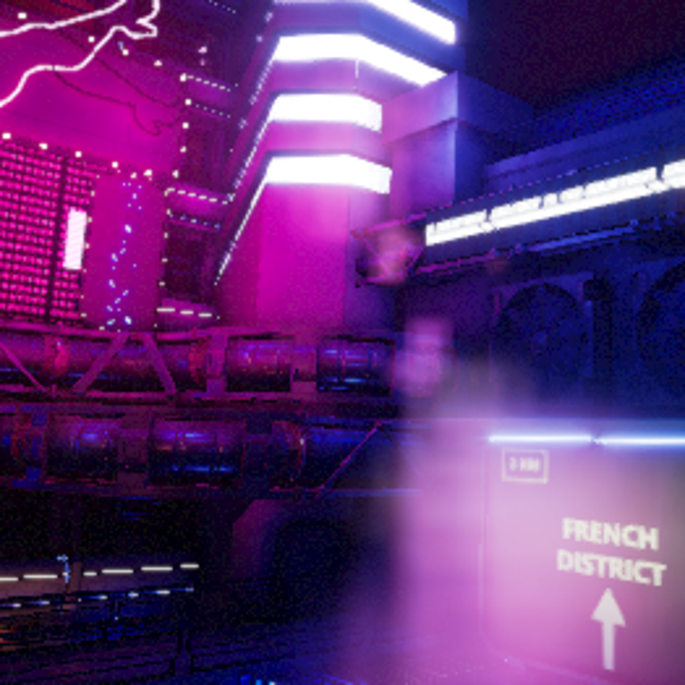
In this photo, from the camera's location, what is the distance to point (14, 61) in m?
28.4

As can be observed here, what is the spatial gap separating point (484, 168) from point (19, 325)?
16.3 metres

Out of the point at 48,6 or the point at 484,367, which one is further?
the point at 48,6

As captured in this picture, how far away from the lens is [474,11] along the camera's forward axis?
42833 mm

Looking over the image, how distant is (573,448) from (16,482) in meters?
14.3

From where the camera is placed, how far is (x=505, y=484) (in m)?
22.1

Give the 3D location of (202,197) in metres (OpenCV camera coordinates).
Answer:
(-5.40, -5.81, 33.32)

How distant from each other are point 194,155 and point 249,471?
17.7m

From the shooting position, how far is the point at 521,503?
2157 cm

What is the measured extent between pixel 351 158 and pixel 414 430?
11.8 m

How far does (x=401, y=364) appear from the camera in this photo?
81.8ft

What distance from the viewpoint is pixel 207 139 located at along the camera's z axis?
1375 inches

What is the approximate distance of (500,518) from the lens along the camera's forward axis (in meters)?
22.1

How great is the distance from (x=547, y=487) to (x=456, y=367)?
6257mm

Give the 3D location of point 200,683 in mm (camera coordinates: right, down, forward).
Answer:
(-3024, 7402, 19030)

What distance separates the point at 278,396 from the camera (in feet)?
80.9

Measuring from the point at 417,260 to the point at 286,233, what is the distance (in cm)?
584

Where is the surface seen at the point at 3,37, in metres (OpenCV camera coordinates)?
(-11.15, -10.21, 28.28)

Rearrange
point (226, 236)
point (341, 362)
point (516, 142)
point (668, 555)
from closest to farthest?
point (668, 555)
point (341, 362)
point (516, 142)
point (226, 236)

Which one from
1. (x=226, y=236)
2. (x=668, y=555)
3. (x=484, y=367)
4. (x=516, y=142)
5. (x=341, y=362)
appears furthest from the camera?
(x=226, y=236)

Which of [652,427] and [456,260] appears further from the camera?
[456,260]

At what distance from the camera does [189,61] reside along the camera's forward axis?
3475 centimetres

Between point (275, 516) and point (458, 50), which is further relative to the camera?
point (458, 50)
